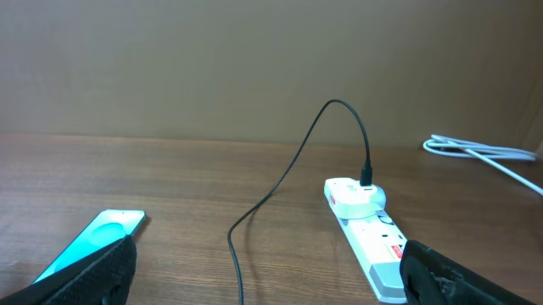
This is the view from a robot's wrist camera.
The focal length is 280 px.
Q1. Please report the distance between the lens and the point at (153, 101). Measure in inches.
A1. 24.6in

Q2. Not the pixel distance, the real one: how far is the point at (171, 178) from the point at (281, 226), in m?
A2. 0.228m

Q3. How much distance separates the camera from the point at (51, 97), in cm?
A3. 63.5cm

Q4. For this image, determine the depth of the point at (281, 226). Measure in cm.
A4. 38.2cm

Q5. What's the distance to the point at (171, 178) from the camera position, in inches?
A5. 19.4in

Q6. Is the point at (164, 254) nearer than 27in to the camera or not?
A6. yep

